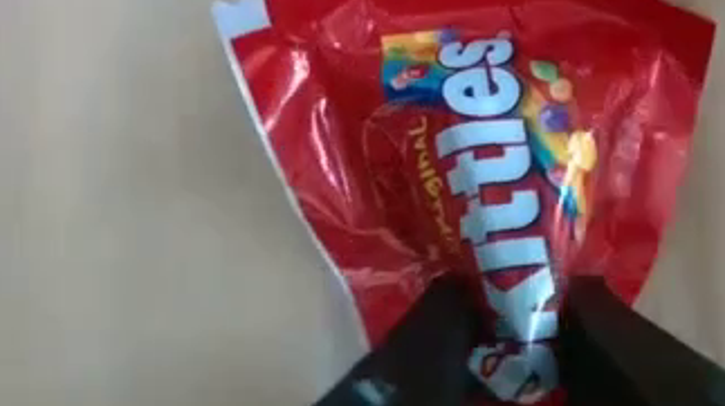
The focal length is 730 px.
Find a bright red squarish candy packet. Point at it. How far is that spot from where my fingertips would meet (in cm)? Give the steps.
Where the fingertips would meet: at (528, 315), depth ≈ 10.9 cm
Bright red squarish candy packet: at (472, 90), depth ≈ 10.3 cm
Ahead = object depth − fingertip depth = 10.3 − 10.9 = -0.6 cm
Right of the fingertips ≈ -0.8 cm
Down from the fingertips ≈ -3.3 cm
Total distance = √(ahead² + right² + down²) = √((-0.6)² + (-0.8)² + (-3.3)²) = 3.4 cm
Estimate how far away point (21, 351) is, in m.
0.119
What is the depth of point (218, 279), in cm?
12.0
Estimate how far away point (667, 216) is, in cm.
10.8
